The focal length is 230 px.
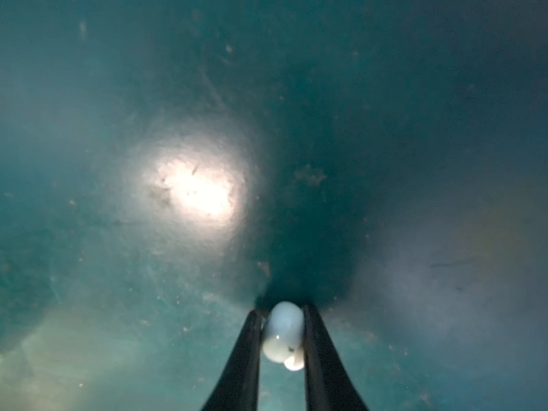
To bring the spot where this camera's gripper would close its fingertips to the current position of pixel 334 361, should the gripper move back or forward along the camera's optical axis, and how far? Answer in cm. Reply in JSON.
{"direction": "back", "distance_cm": 2.2}

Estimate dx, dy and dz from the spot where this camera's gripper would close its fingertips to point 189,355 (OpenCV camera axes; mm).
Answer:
(-47, 22, 19)

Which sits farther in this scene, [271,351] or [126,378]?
[126,378]

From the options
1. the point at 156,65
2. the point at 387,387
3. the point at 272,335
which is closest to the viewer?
the point at 156,65

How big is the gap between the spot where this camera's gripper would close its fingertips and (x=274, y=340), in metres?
0.011

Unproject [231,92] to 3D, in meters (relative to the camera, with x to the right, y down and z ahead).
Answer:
(-0.013, -0.031, 0.066)

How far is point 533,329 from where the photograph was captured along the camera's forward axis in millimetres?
92

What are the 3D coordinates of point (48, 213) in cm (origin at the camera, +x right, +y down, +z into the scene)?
(-8.8, 0.3, 9.0)

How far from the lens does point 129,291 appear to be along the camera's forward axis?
0.336 feet

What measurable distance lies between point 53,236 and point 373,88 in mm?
128

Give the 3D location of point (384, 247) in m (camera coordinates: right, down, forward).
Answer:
(0.039, 0.014, 0.083)

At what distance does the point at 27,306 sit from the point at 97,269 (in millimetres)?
49

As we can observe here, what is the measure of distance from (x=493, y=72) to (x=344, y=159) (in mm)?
42

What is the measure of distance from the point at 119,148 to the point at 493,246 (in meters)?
0.130

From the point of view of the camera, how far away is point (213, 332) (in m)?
0.108

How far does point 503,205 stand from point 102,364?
18.8cm

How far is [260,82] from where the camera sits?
6.4cm

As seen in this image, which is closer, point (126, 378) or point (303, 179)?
point (303, 179)

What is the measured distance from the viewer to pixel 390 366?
0.107 m

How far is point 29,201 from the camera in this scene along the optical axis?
3.47 inches

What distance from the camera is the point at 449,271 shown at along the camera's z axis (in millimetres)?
84

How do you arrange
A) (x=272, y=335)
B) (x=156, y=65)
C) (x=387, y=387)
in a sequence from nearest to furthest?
1. (x=156, y=65)
2. (x=272, y=335)
3. (x=387, y=387)

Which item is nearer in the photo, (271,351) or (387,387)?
(271,351)

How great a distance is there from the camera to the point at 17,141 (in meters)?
0.078

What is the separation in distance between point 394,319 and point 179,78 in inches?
4.45

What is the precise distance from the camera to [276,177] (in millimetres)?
75

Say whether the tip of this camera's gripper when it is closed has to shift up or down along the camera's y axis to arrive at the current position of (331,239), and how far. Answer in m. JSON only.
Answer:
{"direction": "up", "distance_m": 0.034}
